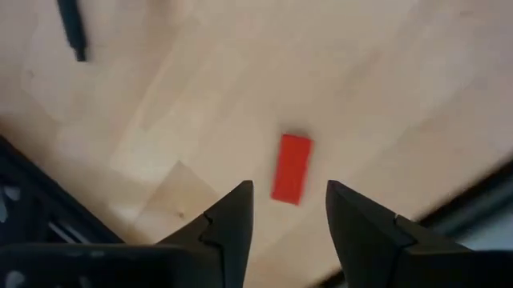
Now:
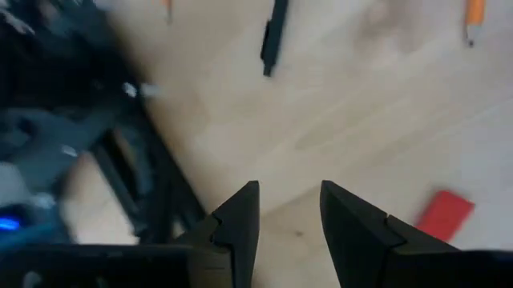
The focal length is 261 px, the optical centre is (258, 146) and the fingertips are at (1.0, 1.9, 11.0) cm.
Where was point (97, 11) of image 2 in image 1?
out of view
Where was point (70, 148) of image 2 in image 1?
out of view
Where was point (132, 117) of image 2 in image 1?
out of view
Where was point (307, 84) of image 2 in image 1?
[125, 58]
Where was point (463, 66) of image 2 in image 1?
out of view
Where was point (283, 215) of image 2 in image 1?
[163, 197]
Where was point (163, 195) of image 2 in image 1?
[29, 207]
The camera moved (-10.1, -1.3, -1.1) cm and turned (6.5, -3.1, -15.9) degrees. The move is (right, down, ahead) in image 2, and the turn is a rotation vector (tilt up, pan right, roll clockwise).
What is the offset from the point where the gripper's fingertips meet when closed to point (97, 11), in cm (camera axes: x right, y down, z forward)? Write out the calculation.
Same point in image 1: out of view, so can't triangulate
Depth by eye ≈ 24.6 cm
Right of the camera ≈ -15.5 cm
Down from the camera ≈ -13.0 cm
From the fingertips = (right, down, depth) − fingertips = (-15.5, -13.0, 24.6) − (1.0, 1.9, 11.0) = (-16.5, -14.9, 13.6) cm
Would the fingertips close on that exact spot? no
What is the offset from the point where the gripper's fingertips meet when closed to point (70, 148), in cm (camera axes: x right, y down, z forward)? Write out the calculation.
Same point in image 1: out of view, so can't triangulate
Depth by eye ≈ 26.4 cm
Right of the camera ≈ -19.4 cm
Down from the camera ≈ 0.2 cm
From the fingertips = (right, down, depth) − fingertips = (-19.4, 0.2, 26.4) − (1.0, 1.9, 11.0) = (-20.4, -1.7, 15.4) cm
Would the fingertips close on that exact spot? no
